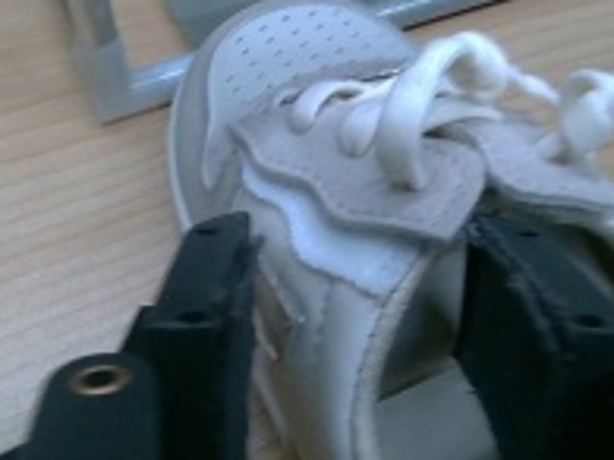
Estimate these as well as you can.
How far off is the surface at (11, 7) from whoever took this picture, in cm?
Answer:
It's 21.2 cm away.
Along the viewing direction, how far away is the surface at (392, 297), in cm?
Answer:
8.8 cm or so.
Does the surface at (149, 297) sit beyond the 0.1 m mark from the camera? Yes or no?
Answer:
yes
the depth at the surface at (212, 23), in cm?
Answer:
I'd say 21.1 cm.
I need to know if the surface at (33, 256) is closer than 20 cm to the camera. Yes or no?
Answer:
yes
